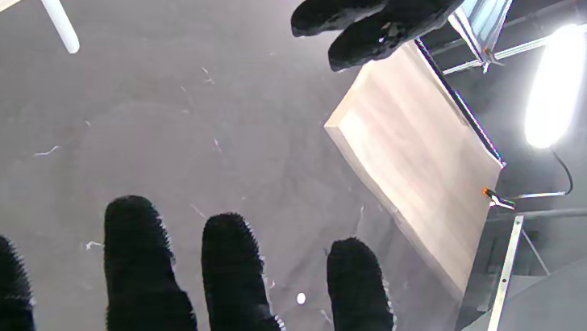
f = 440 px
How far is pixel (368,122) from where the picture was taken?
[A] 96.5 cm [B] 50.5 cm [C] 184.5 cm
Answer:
A
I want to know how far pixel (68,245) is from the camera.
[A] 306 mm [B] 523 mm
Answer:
B
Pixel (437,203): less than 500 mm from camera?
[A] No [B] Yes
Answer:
A
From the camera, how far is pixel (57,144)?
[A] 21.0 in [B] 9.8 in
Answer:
A
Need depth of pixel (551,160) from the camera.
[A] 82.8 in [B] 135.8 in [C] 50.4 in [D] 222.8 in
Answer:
B
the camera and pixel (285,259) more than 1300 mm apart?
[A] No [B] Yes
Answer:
A
